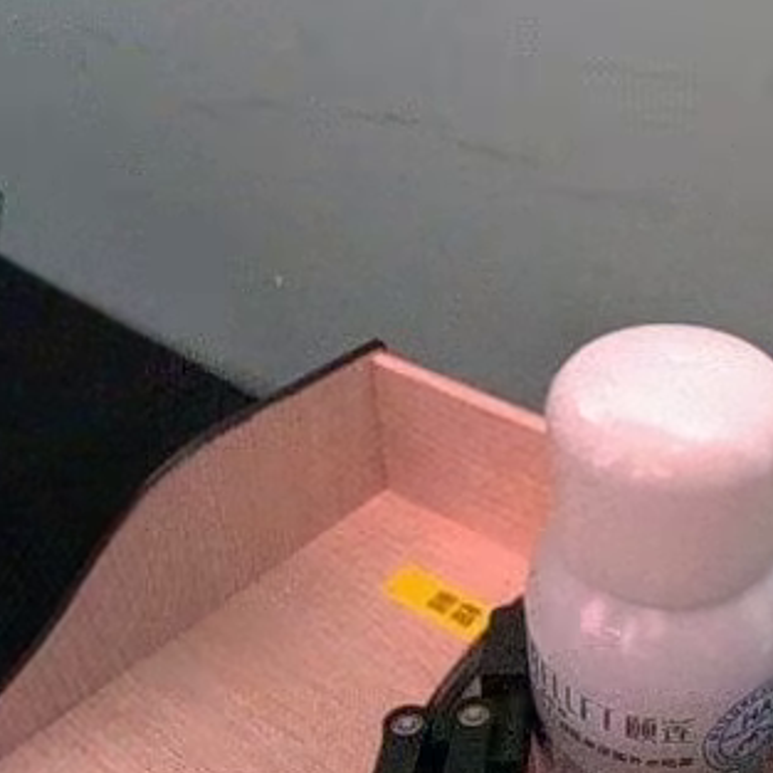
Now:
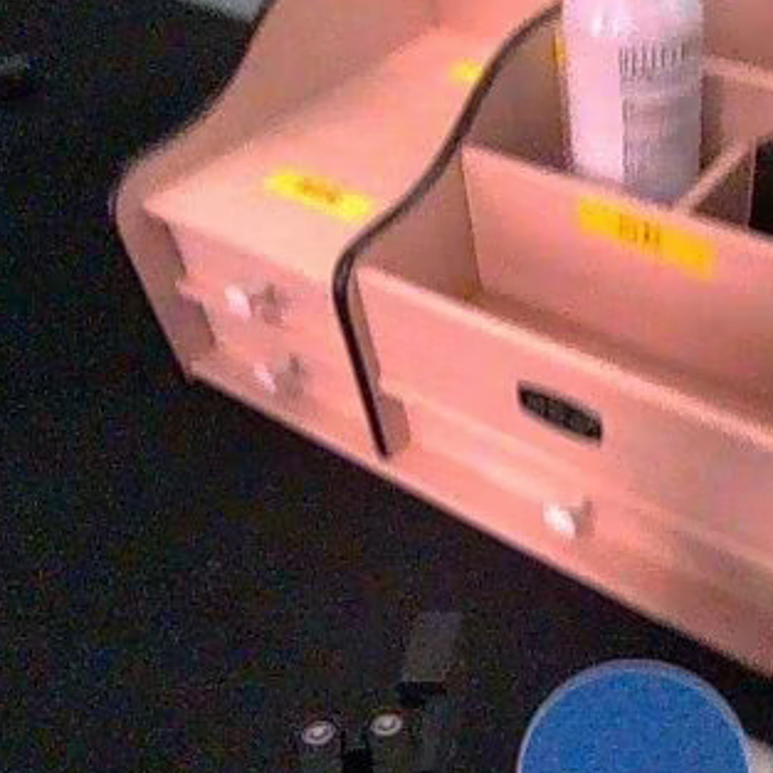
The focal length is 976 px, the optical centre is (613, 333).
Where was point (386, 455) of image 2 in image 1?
out of view
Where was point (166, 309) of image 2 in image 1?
out of view
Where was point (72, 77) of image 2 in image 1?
out of view
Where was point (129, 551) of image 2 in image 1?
out of view
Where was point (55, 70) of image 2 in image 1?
out of view
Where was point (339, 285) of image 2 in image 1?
out of view
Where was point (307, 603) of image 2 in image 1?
out of view
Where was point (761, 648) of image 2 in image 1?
out of view
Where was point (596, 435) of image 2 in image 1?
out of view
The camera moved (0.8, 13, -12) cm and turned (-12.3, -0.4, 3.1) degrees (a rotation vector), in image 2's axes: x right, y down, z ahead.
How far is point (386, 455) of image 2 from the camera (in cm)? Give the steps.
In image 1: out of view, so can't triangulate
Depth ≈ 35.7 cm
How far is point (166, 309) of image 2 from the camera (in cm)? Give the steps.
In image 1: out of view, so can't triangulate
Depth ≈ 38.3 cm
